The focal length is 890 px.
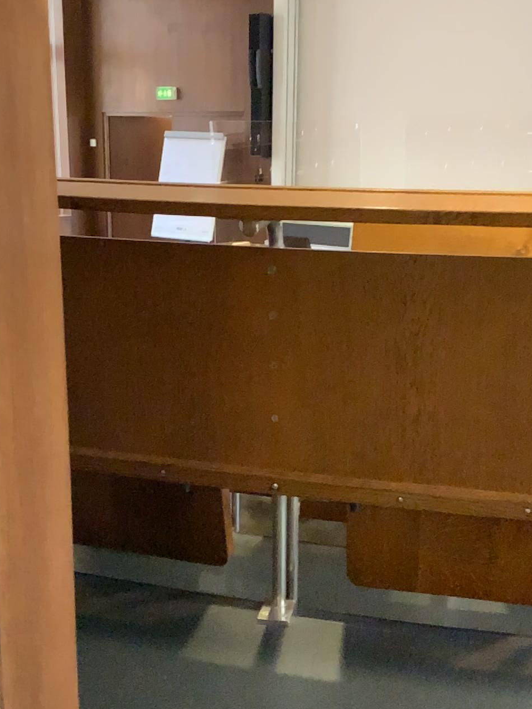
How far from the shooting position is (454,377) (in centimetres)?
146

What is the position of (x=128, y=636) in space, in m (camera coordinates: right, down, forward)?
(-0.24, 0.49, 1.56)

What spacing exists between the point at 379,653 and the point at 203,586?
2.36 ft

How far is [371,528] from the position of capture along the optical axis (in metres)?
1.68

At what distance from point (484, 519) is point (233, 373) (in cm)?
52

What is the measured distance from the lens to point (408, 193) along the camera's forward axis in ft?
4.32

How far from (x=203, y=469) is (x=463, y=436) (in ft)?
1.56

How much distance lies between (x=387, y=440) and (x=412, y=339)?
0.61 ft

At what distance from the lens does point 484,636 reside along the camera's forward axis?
1600 mm

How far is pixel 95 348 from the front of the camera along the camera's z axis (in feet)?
5.33

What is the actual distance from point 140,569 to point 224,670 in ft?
2.02

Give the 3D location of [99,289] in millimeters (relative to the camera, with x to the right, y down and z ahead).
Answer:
(-295, -115, 1586)

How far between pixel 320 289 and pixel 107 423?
19.4 inches

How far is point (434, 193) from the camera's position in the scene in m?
1.31

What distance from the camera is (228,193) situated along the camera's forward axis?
54.5 inches

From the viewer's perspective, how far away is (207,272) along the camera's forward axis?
1.52 meters

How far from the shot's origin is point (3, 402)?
65 cm

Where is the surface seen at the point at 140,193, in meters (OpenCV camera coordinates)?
(-0.20, -0.26, 1.45)
